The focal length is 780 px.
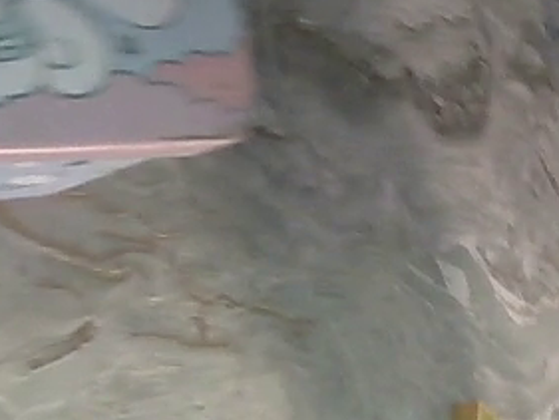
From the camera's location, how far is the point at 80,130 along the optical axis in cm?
15.0

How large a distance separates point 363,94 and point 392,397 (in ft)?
0.472

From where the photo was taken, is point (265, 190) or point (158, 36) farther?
point (265, 190)

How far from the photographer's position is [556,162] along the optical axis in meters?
0.577

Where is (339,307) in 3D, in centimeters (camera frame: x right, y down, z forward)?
(2.6, 4.2, 33.8)

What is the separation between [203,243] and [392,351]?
120 millimetres

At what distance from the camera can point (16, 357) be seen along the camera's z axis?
22.5 centimetres

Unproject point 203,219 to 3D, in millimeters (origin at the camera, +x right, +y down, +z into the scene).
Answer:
(-26, 3, 289)

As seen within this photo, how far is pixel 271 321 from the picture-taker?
1.005ft

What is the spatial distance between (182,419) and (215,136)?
125 millimetres

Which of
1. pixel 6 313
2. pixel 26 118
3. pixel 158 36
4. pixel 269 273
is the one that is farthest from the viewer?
pixel 269 273

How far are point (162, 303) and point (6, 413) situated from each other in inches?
2.46

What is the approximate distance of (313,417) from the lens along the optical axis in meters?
0.310

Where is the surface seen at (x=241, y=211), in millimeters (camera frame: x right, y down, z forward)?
(-14, 1, 304)

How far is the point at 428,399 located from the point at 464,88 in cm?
19.9

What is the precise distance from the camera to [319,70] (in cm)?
35.6

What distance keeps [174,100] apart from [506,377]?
332 millimetres

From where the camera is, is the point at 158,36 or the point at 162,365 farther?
the point at 162,365

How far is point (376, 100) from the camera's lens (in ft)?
1.278

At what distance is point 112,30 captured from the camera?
15.9 cm

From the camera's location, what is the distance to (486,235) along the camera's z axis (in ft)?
1.497

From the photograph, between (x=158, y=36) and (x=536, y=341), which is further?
(x=536, y=341)

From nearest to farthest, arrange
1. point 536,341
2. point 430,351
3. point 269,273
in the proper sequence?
1. point 269,273
2. point 430,351
3. point 536,341
